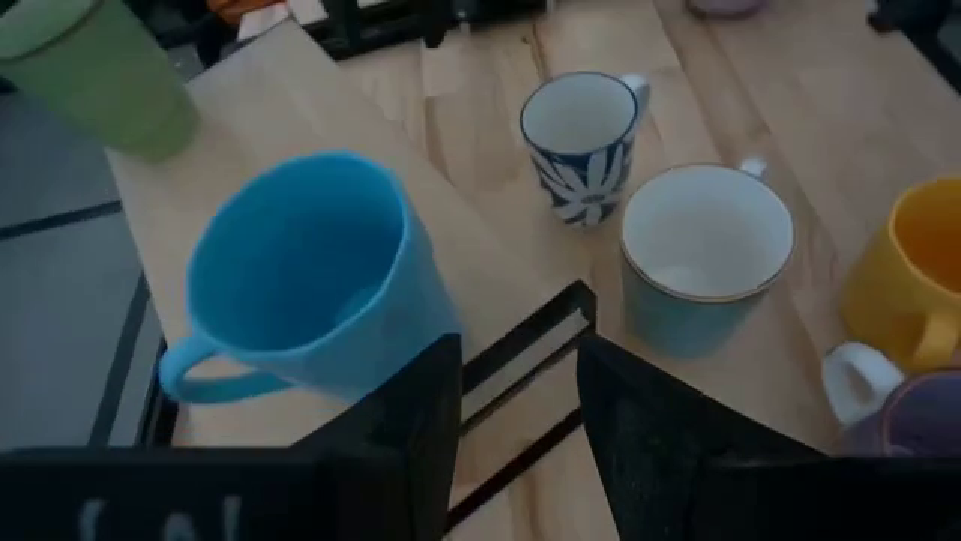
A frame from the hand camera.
how far away is the handle near [856, 361] from the camera in this shot
Answer in a sentence.
In this image, the depth of the handle near [856, 361] is roughly 0.258 meters.

What lateral offset separates the handle near [856, 361] from the gripper's fingertips? Answer in a sentence.
Laterally, the handle near [856, 361] lies away from the gripper tips by 0.189 meters right.

so is the teal mug near [709, 226] left of the tool tip or what
Return a boolean.
False

In the image from the wrist camera, what shift lines the gripper up on the green mug near [84, 60]? Answer in a sentence.
To face the green mug near [84, 60] head-on, the hand should translate 0.269 meters left and 0.079 meters up.

Measure how far the handle near [856, 361] sits above or below the gripper's centerline in the wrist view. Answer in a sentence.
Measured in the wrist cam image, the handle near [856, 361]'s vertical distance from the end effector's aim line is 0.076 meters down.

How far does the hand need to go straight ahead to be even with the green mug near [84, 60]? Answer in a sentence.
The green mug near [84, 60] lies ahead of the gripper tips, along the gripper axis, by 0.241 meters.

